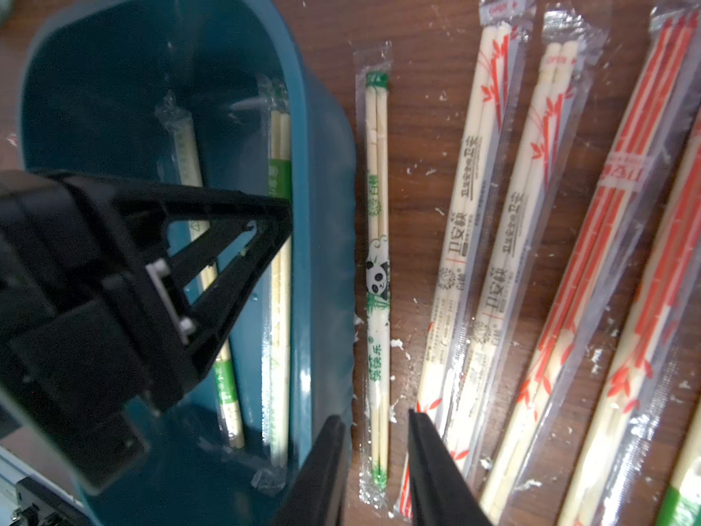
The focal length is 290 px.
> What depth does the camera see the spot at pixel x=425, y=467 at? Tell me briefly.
Around 7.3 cm.
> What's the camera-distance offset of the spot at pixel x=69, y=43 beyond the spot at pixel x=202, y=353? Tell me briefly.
2.8 cm behind.
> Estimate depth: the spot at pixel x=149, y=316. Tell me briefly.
Approximately 8.9 cm.
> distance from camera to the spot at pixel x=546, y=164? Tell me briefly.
12.0 cm from the camera.
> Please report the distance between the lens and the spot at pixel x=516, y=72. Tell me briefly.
Maybe 12.4 cm.
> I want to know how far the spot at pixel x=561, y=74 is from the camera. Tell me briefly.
Roughly 11.6 cm.
